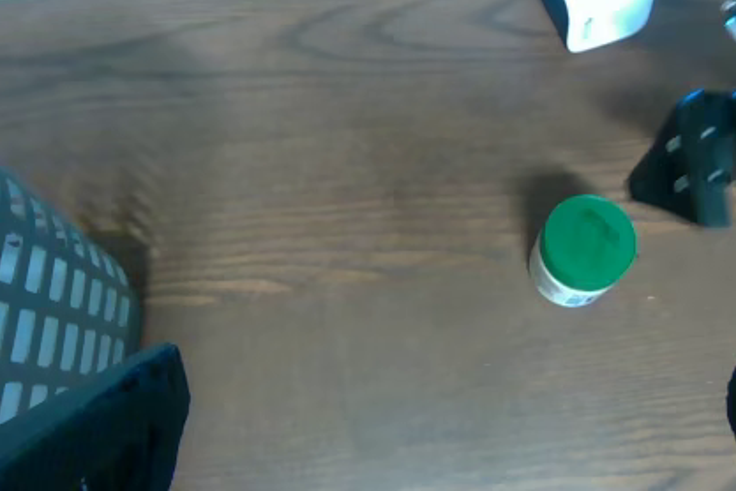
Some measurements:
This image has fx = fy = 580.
### Give me the side offset to the basket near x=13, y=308, measured from the fingertips.
(A) left 22.4 centimetres
(B) right 22.4 centimetres
A

### how much further forward from the gripper tips to the basket
(A) 15.8 centimetres
(B) 31.8 centimetres
(C) 7.8 centimetres
A

